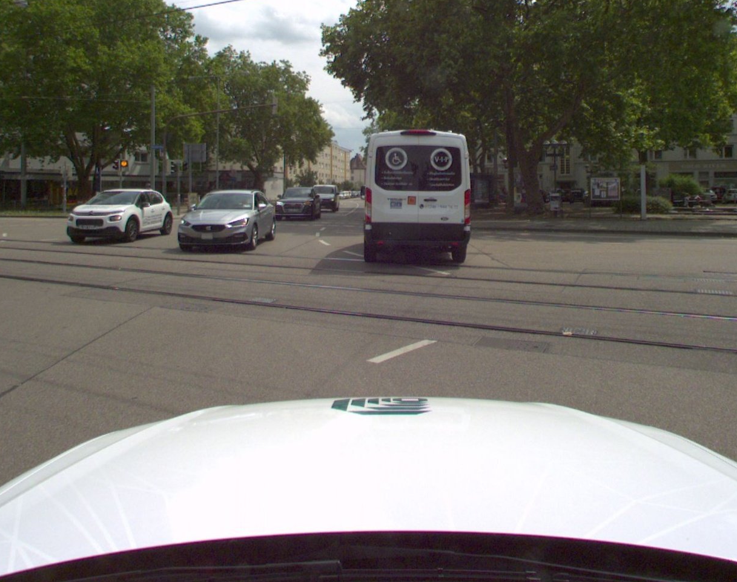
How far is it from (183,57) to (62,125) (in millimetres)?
11860

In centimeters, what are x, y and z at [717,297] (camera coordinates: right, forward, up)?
(453, 776, -5)

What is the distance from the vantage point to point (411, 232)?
1039 centimetres

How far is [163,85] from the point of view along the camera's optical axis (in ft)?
143

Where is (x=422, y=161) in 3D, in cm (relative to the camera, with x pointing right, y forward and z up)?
(94, 1004, 223)

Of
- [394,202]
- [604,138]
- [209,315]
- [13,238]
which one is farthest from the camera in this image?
[604,138]

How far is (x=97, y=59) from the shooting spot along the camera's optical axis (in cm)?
4030

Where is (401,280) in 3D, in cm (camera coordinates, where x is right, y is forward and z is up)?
(52, 950, 19)

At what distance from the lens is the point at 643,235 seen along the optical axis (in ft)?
66.2

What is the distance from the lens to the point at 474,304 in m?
7.46

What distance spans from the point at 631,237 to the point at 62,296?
55.4 feet

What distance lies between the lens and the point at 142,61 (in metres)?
42.0

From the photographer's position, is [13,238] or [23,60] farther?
[23,60]

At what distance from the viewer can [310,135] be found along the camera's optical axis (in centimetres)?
6560

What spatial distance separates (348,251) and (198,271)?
4.25 m

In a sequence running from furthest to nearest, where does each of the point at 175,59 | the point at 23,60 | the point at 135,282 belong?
the point at 175,59 > the point at 23,60 > the point at 135,282

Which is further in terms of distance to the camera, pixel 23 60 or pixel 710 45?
pixel 23 60

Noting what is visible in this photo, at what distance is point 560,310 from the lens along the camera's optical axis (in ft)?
23.1

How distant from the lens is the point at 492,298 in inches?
303

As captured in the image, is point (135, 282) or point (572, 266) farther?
point (572, 266)

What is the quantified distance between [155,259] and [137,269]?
1.41m

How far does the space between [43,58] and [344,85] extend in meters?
29.1

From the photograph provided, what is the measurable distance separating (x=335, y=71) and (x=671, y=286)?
78.9ft
